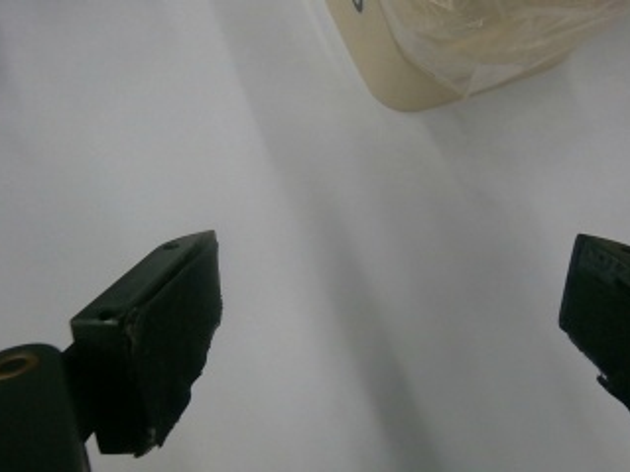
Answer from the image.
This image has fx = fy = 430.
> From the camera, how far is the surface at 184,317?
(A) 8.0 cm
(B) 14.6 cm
A
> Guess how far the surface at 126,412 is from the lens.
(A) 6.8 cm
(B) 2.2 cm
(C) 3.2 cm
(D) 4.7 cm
A
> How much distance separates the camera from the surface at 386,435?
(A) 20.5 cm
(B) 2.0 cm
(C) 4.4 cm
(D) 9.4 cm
A
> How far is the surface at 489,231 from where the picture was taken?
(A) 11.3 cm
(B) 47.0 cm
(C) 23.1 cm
C
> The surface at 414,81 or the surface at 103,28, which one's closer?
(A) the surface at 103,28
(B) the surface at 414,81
B
